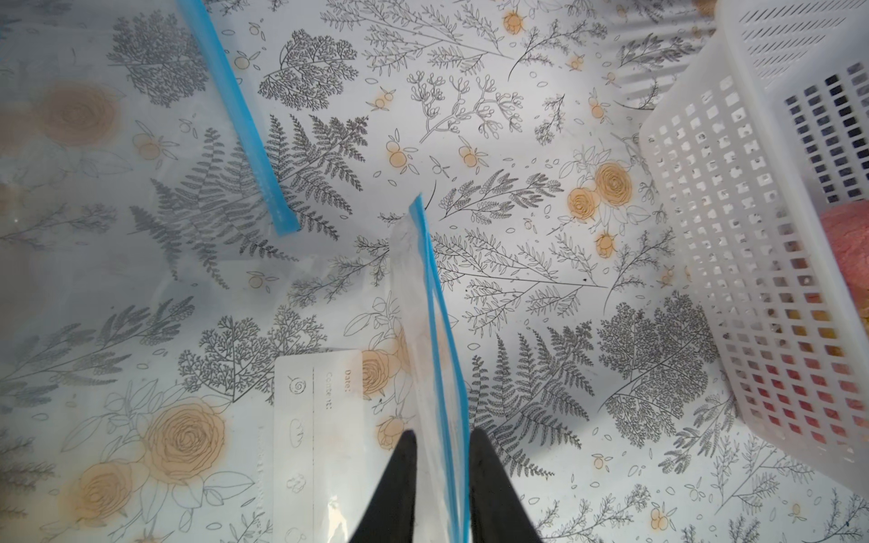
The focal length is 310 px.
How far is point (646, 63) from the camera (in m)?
0.305
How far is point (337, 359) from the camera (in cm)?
19.8
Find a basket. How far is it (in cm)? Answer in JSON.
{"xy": [756, 132], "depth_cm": 18.5}
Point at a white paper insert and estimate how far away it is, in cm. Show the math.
Location: (321, 489)
Endpoints: (273, 446), (364, 446)
Apparent span = 364 - 273 = 91 px
Physical span ≈ 5.3 cm
Distance = focal length · physical span / apparent span = 310 · 5.3 / 91 = 18.1 cm
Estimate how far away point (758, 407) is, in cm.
24.3
